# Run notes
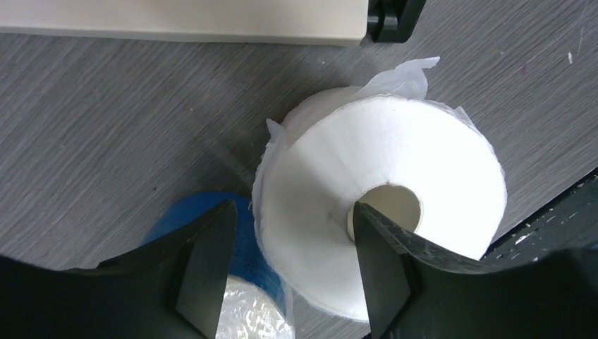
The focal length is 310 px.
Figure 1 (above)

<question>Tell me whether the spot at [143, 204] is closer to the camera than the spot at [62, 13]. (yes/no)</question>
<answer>No.</answer>
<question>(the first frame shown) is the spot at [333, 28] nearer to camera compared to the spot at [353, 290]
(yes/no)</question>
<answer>No.</answer>
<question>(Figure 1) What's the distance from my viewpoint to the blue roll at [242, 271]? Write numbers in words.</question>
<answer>Fifteen centimetres.</answer>
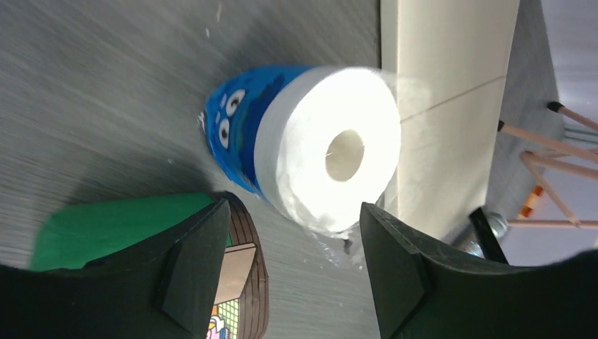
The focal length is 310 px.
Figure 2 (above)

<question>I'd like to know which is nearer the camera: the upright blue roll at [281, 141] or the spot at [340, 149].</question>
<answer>The upright blue roll at [281, 141].</answer>
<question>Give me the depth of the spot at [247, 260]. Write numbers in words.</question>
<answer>Nineteen centimetres.</answer>
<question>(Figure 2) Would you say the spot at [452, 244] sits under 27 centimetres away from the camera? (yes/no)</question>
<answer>No.</answer>
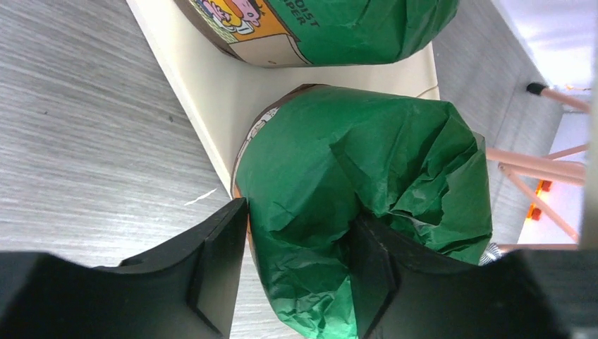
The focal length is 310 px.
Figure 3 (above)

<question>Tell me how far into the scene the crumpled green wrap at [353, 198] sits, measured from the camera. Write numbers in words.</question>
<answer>Twelve centimetres.</answer>
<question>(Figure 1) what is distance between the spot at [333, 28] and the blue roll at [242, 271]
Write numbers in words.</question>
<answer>Fourteen centimetres.</answer>
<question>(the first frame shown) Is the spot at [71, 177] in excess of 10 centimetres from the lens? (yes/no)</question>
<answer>Yes.</answer>
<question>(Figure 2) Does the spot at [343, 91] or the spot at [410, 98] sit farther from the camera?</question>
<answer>The spot at [410, 98].</answer>
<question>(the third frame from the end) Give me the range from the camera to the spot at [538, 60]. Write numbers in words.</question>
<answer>Twenty-three centimetres.</answer>
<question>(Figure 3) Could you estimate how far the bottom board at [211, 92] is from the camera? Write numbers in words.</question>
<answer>Nineteen centimetres.</answer>
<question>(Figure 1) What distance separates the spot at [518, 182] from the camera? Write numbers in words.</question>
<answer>Twenty-five centimetres.</answer>
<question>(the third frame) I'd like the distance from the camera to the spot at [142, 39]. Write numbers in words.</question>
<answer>Nineteen centimetres.</answer>
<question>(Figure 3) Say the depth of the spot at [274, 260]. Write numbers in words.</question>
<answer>Twelve centimetres.</answer>
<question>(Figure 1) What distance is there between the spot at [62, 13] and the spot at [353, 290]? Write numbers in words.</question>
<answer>Twenty-two centimetres.</answer>
